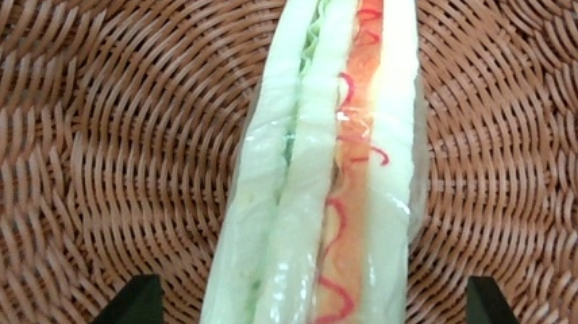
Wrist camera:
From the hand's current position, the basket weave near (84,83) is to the left.
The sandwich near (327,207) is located 4.0 cm from the end effector's fingertips.
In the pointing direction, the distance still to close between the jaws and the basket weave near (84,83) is 7.2 cm.
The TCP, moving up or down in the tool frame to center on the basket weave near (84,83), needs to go 5.6 cm up.
